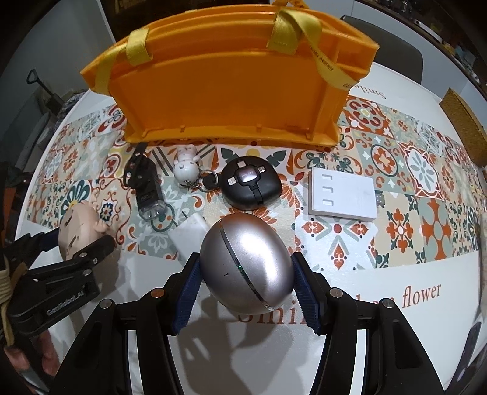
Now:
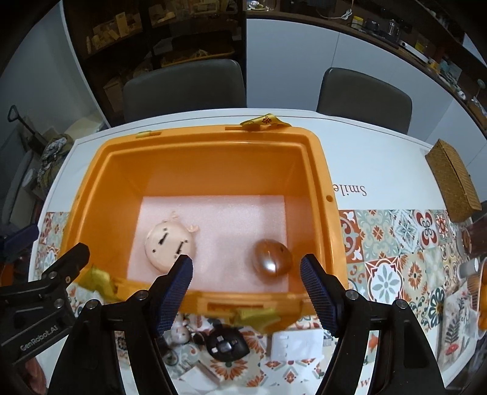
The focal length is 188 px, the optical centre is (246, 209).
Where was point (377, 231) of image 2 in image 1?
[402, 124]
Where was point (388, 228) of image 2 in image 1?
[412, 126]
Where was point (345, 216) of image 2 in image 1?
[369, 103]
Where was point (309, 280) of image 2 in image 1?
on the gripper
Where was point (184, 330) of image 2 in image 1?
[193, 162]
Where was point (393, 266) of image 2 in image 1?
[425, 158]
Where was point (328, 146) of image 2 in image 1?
hidden
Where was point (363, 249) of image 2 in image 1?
[392, 131]
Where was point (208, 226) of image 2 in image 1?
hidden
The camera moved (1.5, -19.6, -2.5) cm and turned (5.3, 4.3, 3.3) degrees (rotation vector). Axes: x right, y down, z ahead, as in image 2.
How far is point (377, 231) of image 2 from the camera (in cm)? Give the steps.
Same point in image 1: (402, 124)
Lens distortion: too large to triangulate
Depth ~ 29.4 cm
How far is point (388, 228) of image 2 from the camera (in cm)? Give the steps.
Same point in image 1: (412, 126)
Lens distortion: too large to triangulate
Depth ~ 29.6 cm
